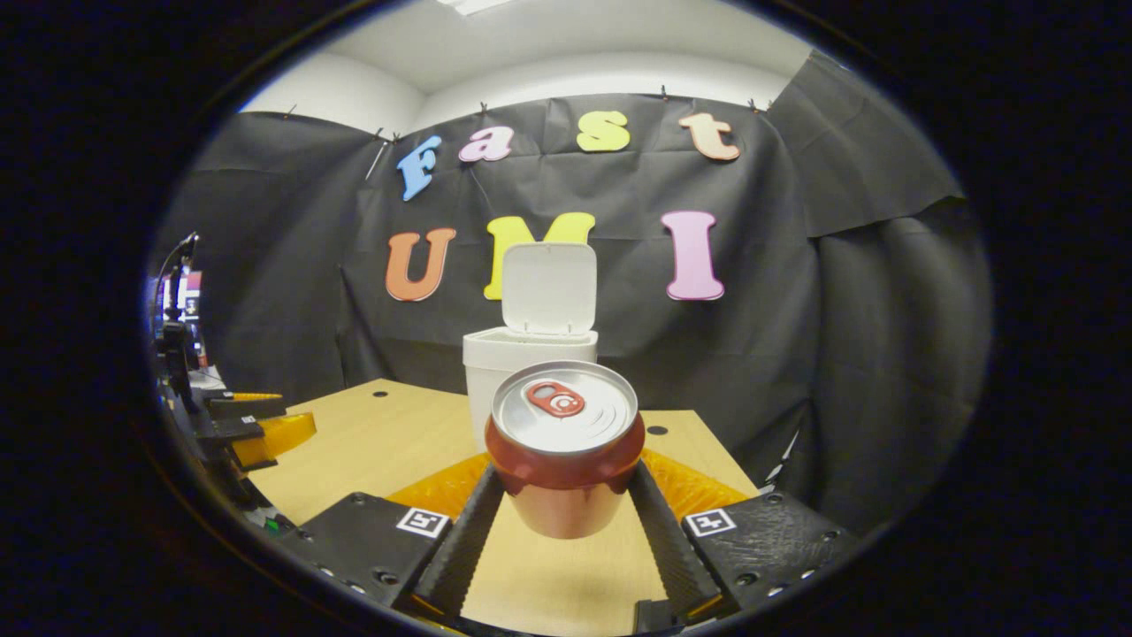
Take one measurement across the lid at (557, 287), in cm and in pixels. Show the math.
Physical size ≈ 19.0 cm
Endpoints: (501, 287), (595, 287)
Apparent size = 595 - 501 = 94 px
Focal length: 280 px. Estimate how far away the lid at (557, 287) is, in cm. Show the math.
Depth = focal length * physical size / apparent size = 280 * 19.0 / 94 = 56.6 cm
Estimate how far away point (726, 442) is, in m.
0.74
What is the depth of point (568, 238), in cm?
81.5
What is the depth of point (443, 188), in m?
0.89
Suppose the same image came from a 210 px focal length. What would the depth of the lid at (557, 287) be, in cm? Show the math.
Depth = focal length * physical size / apparent size = 210 * 19.0 / 94 = 42.4 cm
